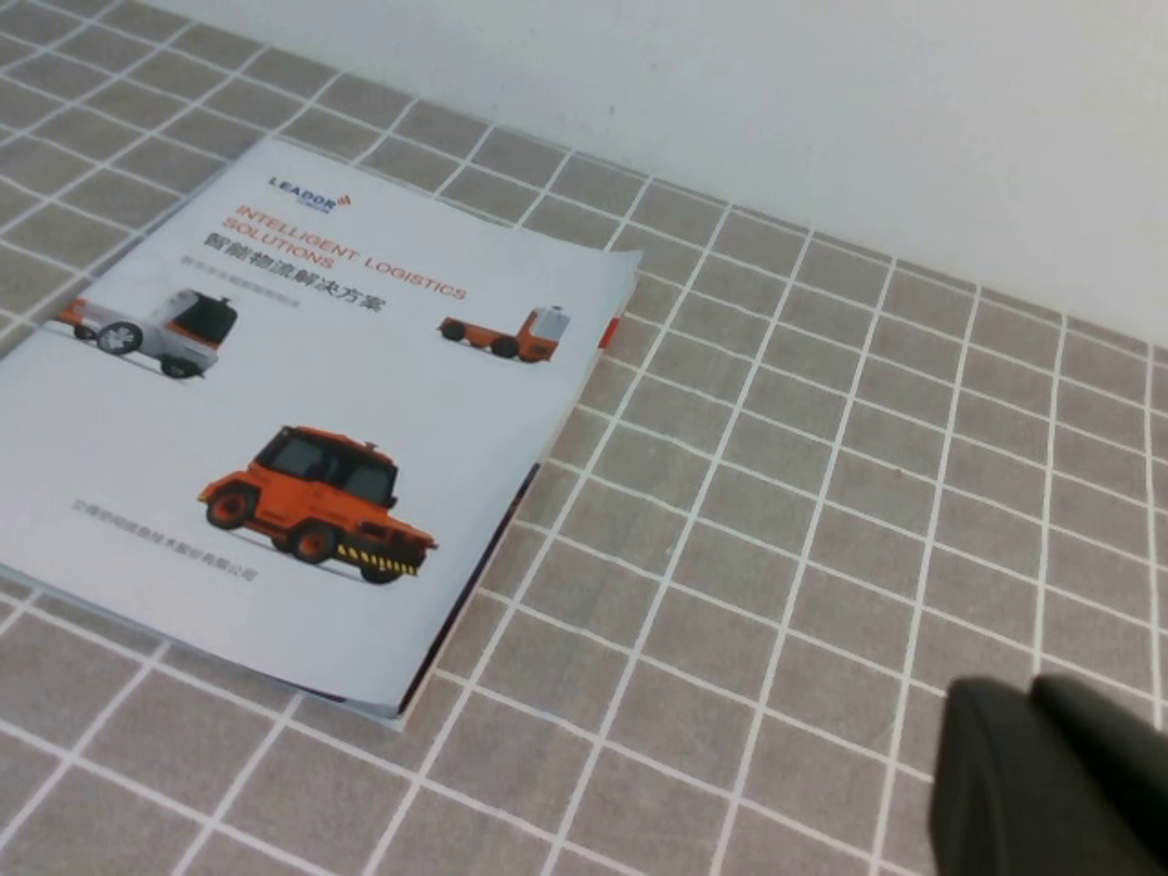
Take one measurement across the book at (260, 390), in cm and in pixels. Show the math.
Physical span ≈ 20.3 cm
Opposite edges: (58, 313), (520, 490)
Apparent span = √((520 − 58)² + (490 − 313)²) = 495 px
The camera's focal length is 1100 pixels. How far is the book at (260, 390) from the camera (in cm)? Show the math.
Distance = focal length × physical span / apparent span = 1100 × 20.3 / 495 = 45.1 cm
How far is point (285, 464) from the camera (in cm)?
42.8
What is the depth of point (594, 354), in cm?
51.7
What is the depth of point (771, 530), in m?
0.463
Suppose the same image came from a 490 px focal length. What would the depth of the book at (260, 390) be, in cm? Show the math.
Distance = focal length × physical span / apparent span = 490 × 20.3 / 495 = 20.1 cm
